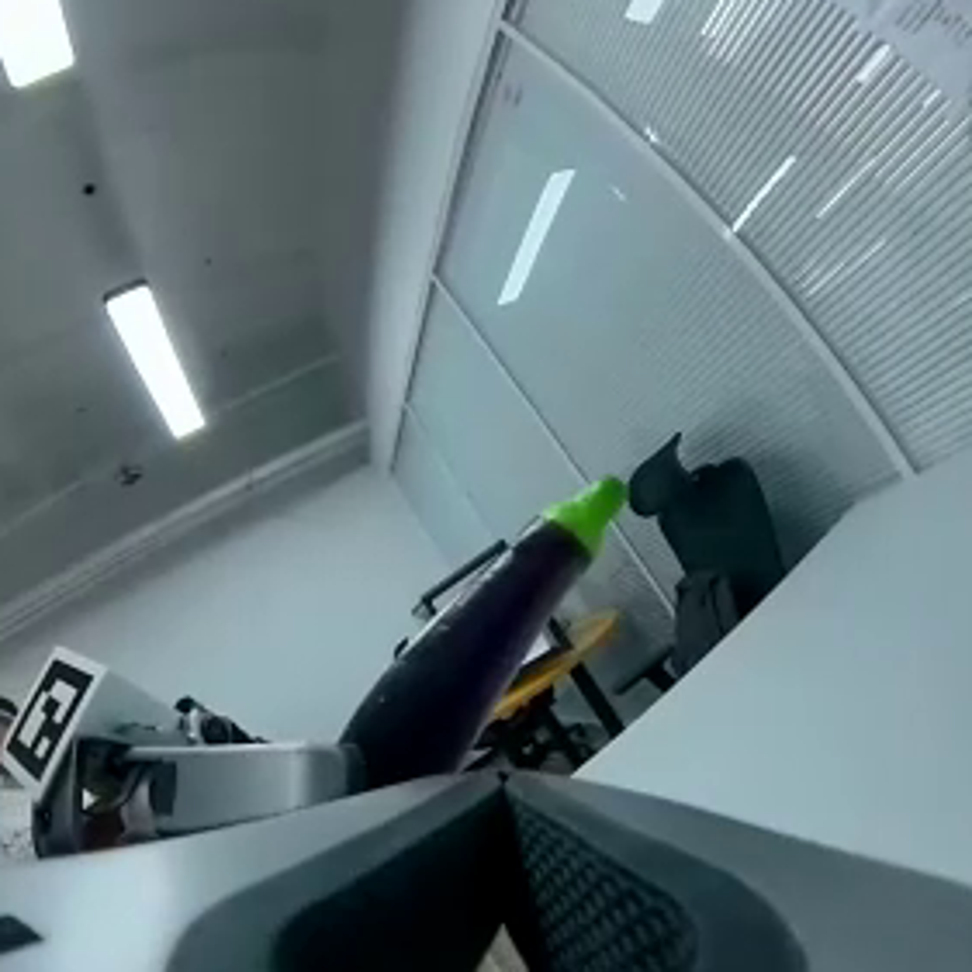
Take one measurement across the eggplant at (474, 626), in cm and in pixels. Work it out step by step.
Physical size ~ 3.0 cm
Edges: (448, 609), (523, 659)
Apparent size = sqrt((523 - 448)**2 + (659 - 609)**2) = 90 px
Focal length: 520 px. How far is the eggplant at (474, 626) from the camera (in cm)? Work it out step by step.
Distance from the camera = focal length * physical size / apparent size = 520 * 3.0 / 90 = 17.3 cm
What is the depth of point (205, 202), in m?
2.56
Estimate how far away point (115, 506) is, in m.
3.90
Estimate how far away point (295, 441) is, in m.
4.69
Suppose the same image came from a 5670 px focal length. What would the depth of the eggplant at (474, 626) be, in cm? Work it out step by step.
Distance from the camera = focal length * physical size / apparent size = 5670 * 3.0 / 90 = 189.0 cm
